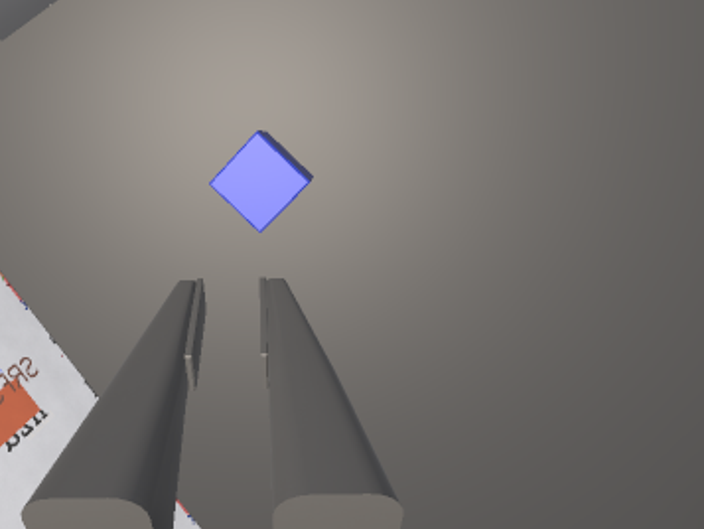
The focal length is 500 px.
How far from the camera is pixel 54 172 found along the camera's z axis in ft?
0.65

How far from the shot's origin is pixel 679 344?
8.95 inches

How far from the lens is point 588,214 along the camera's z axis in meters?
0.21

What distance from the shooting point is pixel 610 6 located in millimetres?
194

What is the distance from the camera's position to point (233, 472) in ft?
0.78

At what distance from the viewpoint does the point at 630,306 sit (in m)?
0.22

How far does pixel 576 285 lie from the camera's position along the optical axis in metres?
0.22

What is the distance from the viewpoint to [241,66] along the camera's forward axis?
19.1 cm

